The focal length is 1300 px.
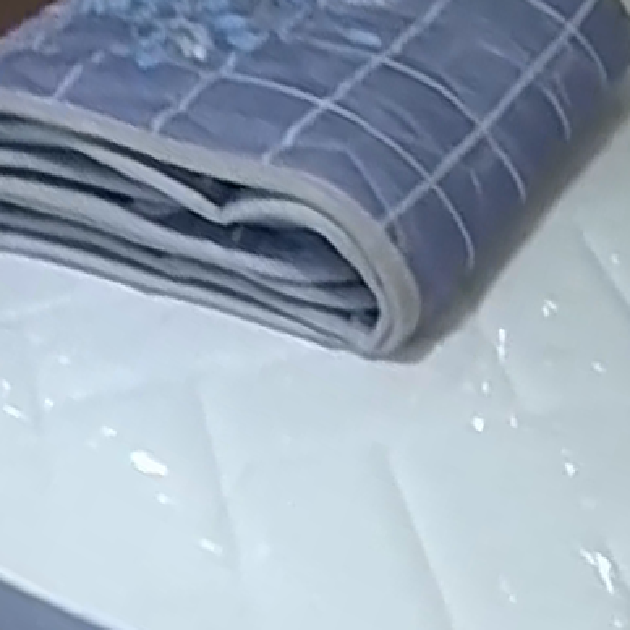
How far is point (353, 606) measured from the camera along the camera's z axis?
0.773m

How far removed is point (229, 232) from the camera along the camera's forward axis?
978 mm

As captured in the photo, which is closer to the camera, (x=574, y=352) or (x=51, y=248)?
(x=574, y=352)

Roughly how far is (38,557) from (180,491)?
10.2 cm

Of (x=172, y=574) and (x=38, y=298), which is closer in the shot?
(x=172, y=574)

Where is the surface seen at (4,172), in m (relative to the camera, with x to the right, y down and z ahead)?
(-0.255, -0.116, 1.084)

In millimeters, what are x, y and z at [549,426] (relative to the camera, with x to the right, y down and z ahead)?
(159, 76, 873)

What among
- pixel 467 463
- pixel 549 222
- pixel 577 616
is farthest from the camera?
pixel 549 222

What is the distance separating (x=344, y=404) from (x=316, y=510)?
9.7 cm

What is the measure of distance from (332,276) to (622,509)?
0.272m

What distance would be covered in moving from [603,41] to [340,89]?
0.279 meters

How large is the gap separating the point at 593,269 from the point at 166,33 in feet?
1.335

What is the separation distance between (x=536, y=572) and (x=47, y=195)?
52.6 centimetres

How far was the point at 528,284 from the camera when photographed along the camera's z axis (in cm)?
99.6

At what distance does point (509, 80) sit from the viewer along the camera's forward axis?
41.74 inches

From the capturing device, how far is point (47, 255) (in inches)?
43.91

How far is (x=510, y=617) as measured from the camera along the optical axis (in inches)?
29.64

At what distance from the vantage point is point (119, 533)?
2.754 feet

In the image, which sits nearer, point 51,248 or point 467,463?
point 467,463

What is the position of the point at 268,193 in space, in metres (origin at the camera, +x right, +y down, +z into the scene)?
(-0.033, -0.086, 0.939)

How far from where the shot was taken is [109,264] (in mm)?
1094

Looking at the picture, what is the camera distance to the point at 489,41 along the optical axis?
1.088 meters

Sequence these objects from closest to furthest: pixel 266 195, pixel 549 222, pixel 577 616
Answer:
pixel 577 616, pixel 266 195, pixel 549 222
